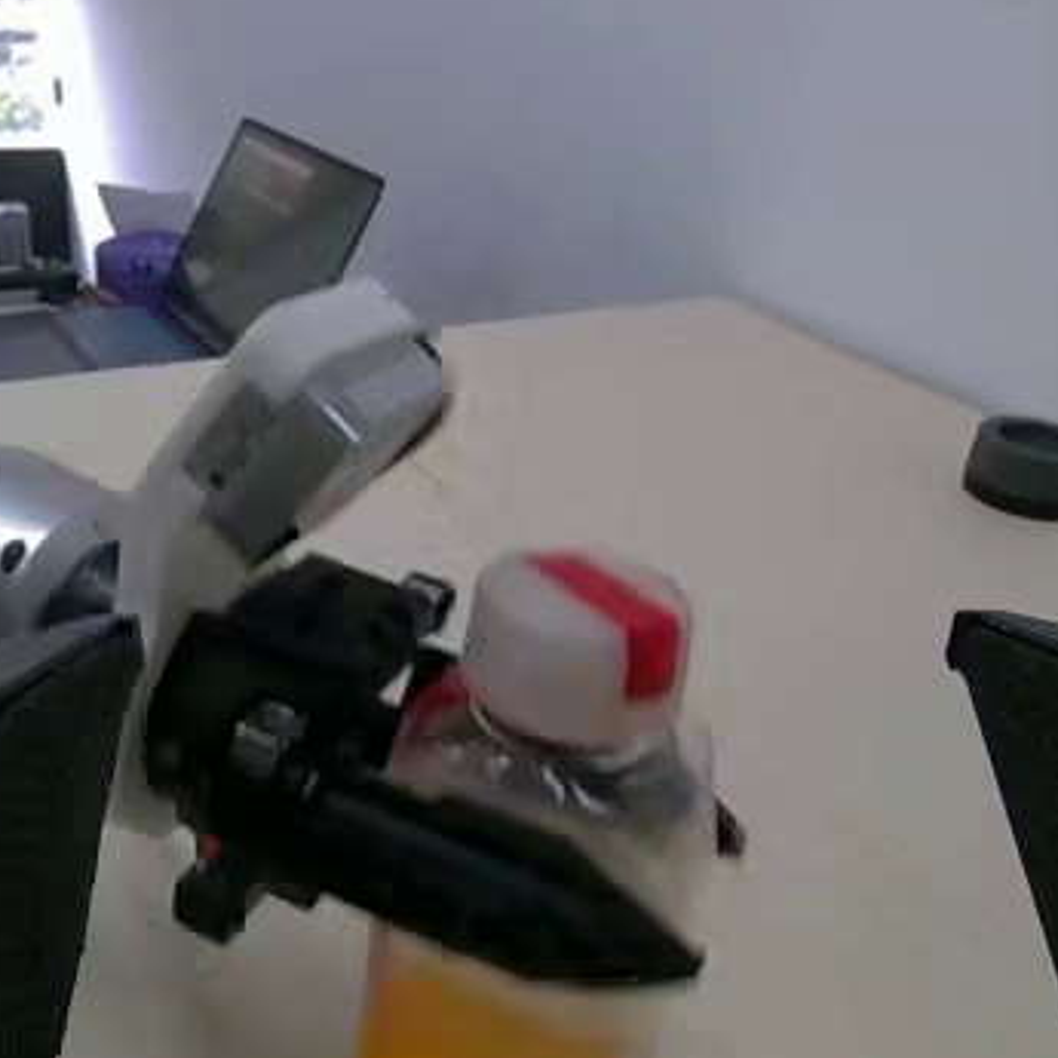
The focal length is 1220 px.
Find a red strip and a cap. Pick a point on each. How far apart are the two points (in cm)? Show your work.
Red strip: pixel (648, 624), depth ≈ 19.1 cm
Cap: pixel (575, 648), depth ≈ 18.9 cm
Gap across the image ≈ 1.2 cm
Depth gap = 19.1 − 18.9 = 0.2 cm
Straight-line distance = √(gap across the image² + depth gap²) = √(1.2² + 0.2²) = 1.2 cm
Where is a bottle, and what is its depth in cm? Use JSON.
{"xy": [602, 768], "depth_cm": 19.7}
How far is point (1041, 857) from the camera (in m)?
0.090
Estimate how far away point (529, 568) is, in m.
0.203
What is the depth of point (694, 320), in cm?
87.0
